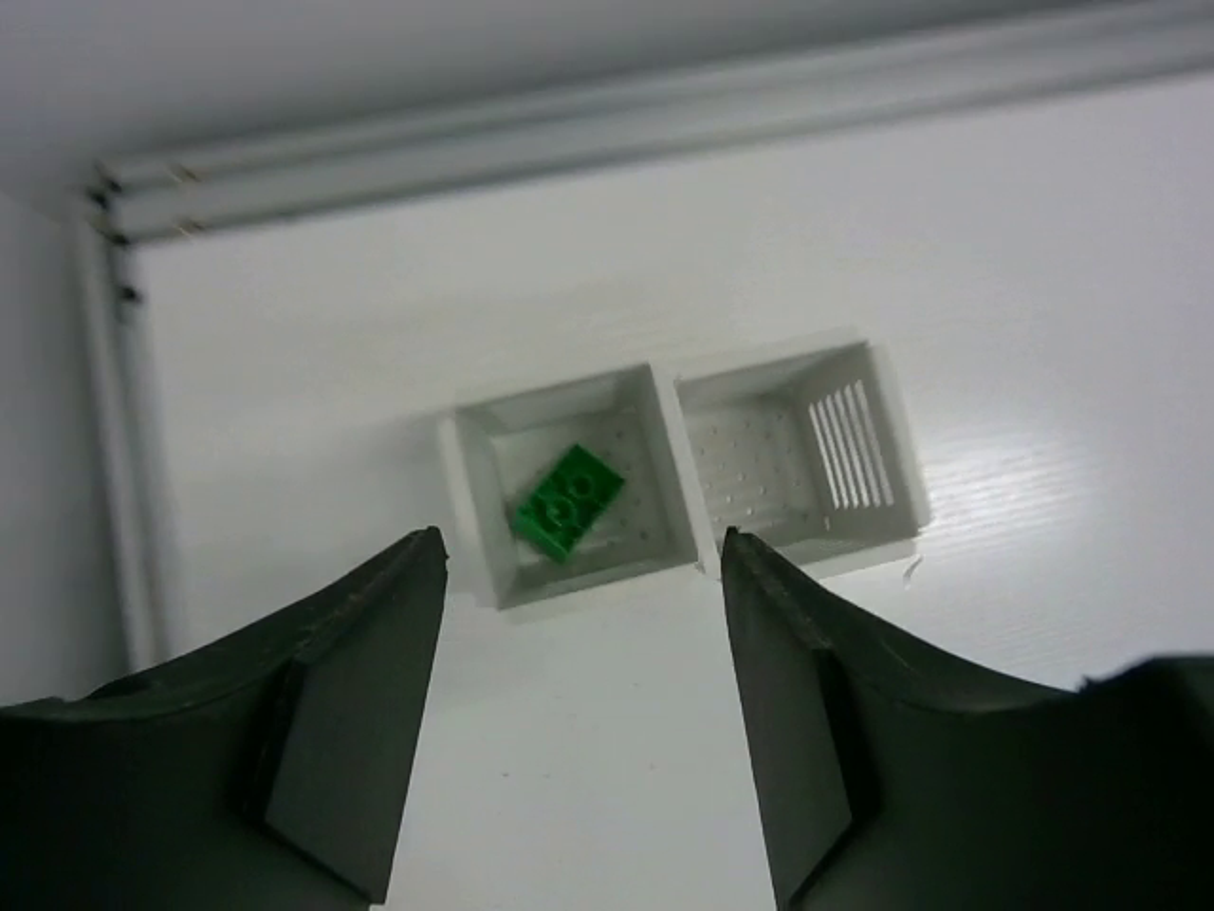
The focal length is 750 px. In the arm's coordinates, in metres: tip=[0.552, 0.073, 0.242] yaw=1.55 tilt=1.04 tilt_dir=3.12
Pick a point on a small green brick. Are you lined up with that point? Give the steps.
Small green brick: pixel (579, 488)
Where the gripper would land if it went straight down: (594, 566)
Error right in the picture ≈ -0.008 m
Error up in the picture ≈ 0.037 m
Picture right, in the arm's axes = (cos(yaw), sin(yaw)) = (cos(1.55), sin(1.55)) = (0.021, 1.000)
Picture up, in the arm's axes = (-sin(yaw), cos(yaw)) = (-1.000, 0.021)
Move = error right × picture right + error up × picture up = -0.008 × (0.021, 1.000) + 0.037 × (-1.000, 0.021) = (-0.037, -0.007) m
Target = tip + move = (0.552, 0.073) + (-0.037, -0.007) = (0.515, 0.066) m
Distance to move = √((-0.037)² + (-0.007)²) = 0.038 m
Lined up (within 0.02 m)? 0.038 ≥ 0.02, so no
